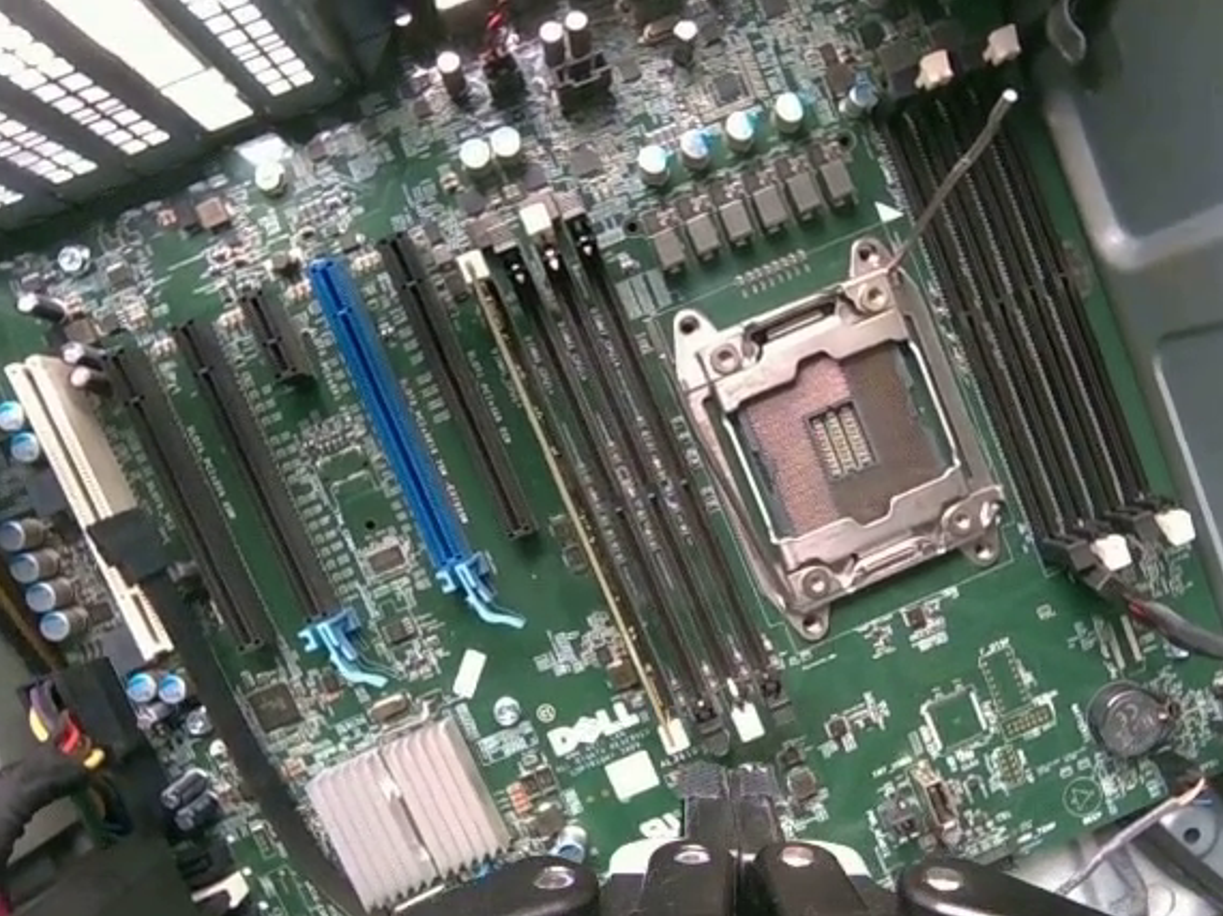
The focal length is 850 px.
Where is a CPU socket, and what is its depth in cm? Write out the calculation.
Pixel: (837, 440)
Opposite edges: (785, 307), (893, 573)
Span in the image = √((893 - 785)² + (573 - 307)²) = 287 px
Physical span ≈ 8.3 cm
Distance = focal length × physical span / span in the image = 850 × 8.3 / 287 = 24.6 cm
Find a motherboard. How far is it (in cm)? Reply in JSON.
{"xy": [576, 425], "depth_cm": 24.3}
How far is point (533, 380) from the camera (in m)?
0.24
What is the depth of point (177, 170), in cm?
23.3
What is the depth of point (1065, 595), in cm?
25.7
